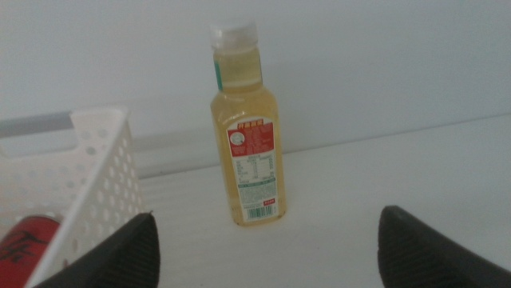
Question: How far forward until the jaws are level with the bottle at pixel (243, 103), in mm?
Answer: ~201 millimeters

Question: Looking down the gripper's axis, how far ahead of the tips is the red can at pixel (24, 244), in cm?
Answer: ~16.3 centimeters

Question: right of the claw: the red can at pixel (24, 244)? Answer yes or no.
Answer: no

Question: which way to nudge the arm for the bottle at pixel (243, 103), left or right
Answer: left

